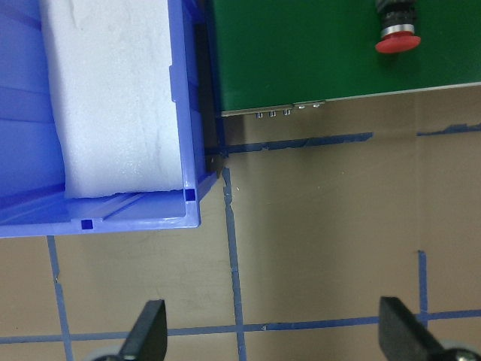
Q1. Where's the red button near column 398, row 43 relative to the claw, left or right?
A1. It's right for the red button near column 398, row 43.

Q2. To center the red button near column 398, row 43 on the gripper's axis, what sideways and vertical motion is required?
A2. It's 5.3 in right and 6.6 in up in the gripper's frame.

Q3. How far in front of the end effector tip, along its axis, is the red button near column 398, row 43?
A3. It's 7.5 in.

